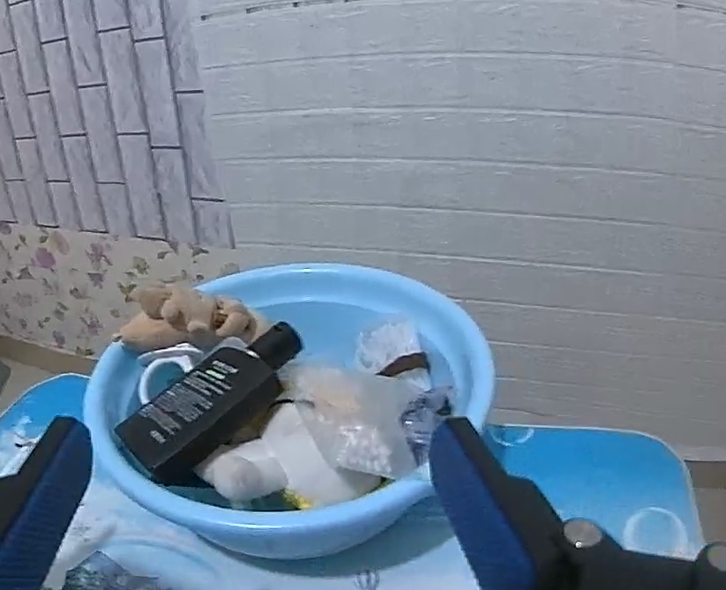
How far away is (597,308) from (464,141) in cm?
33.2

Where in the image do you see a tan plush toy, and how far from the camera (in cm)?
(178, 313), 34.4 cm

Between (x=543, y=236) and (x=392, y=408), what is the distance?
22.17 inches

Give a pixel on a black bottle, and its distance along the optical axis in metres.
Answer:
[211, 411], 0.276 metres

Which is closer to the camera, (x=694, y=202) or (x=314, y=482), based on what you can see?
(x=314, y=482)

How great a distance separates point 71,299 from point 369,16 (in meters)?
0.93

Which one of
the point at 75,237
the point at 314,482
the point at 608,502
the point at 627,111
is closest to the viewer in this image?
the point at 314,482

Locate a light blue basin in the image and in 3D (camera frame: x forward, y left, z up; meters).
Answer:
(294, 533), at (0.223, 0.027, -0.106)

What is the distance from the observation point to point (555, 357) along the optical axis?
864mm

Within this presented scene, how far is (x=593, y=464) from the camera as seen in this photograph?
0.36m

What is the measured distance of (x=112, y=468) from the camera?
24.8cm

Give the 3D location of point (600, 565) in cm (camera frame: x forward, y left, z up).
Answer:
(7.3, -3.9, -4.2)

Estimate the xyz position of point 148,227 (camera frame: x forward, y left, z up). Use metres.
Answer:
(0.958, 0.400, 0.128)

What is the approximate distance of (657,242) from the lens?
71.3cm

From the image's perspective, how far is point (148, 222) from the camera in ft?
3.12

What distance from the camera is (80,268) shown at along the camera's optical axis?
1.07m

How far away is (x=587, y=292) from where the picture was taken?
2.586 feet

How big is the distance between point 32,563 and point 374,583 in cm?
26.2

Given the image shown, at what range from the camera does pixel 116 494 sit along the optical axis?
0.35 meters

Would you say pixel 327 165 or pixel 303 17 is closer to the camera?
pixel 303 17
